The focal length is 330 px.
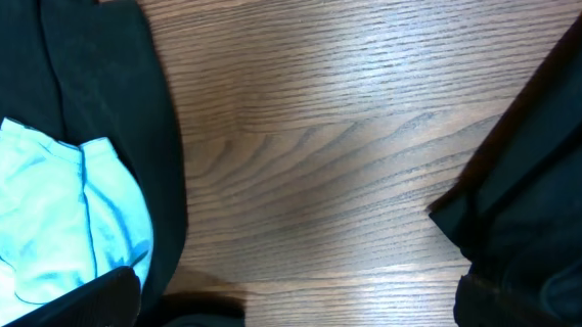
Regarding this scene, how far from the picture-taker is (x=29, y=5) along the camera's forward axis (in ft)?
0.74

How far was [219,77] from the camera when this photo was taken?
0.784 ft

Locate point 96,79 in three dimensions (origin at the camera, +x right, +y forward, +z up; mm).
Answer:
(-131, 227, 57)

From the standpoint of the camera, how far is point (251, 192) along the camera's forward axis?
25.8 cm

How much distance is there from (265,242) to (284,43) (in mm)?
152

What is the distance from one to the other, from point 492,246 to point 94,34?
1.050 ft

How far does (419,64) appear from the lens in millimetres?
224

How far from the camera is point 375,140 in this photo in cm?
24.0

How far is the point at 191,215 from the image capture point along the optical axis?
0.27 meters

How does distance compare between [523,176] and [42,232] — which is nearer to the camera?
[523,176]

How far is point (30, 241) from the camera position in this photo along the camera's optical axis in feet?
0.85

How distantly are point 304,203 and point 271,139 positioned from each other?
0.182 ft

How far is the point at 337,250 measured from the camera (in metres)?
0.26

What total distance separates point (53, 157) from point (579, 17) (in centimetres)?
37.1

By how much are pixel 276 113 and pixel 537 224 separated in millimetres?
205

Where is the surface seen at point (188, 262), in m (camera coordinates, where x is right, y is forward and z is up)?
(-0.085, 0.278, -0.083)

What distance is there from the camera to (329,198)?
0.832 feet

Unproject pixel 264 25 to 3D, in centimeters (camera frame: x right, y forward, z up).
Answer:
(-1.8, 22.8, 9.4)

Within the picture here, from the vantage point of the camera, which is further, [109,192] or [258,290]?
[258,290]

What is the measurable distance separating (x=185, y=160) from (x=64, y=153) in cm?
8.4

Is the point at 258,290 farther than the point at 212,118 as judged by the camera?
Yes
